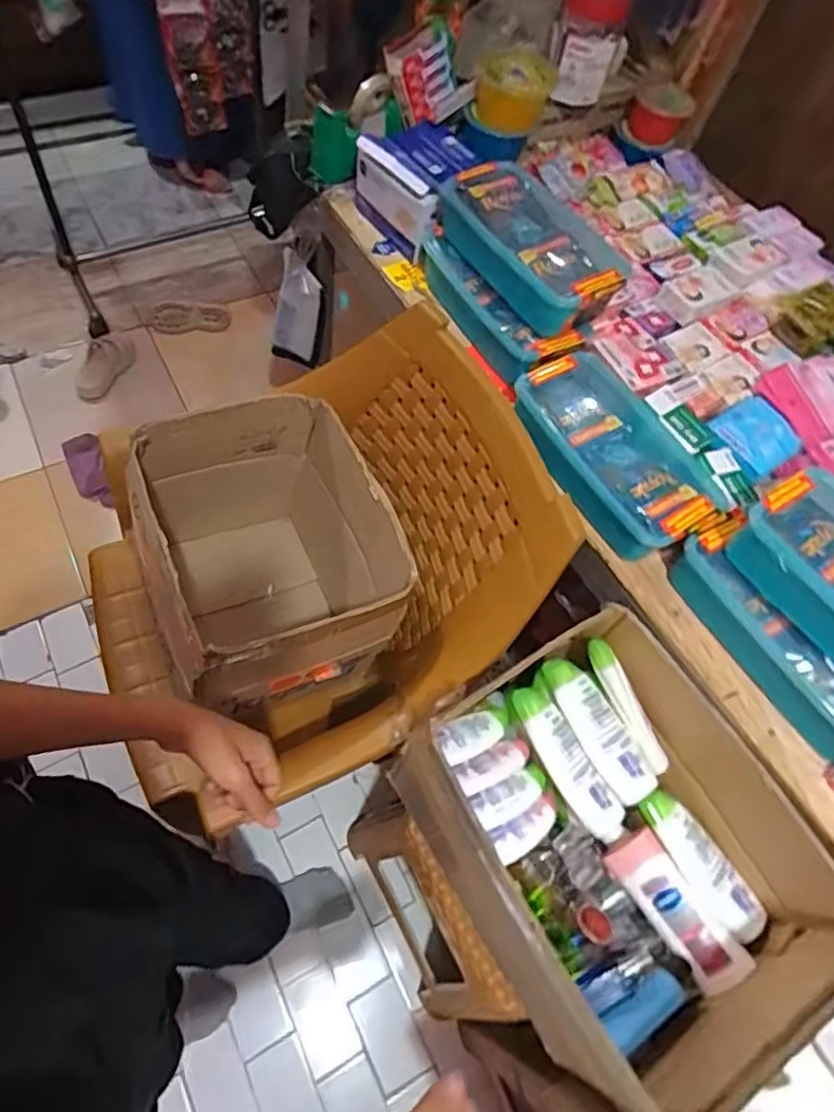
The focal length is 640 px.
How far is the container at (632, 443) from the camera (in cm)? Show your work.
Opposite edges: (539, 367), (681, 539)
Physical size ≈ 26.3 cm
Size in pixels = √((681 − 539)² + (539 − 367)²) = 223 px
Distance = focal length × physical size ÷ size in pixels = 640 × 26.3 ÷ 223 = 75.5 cm
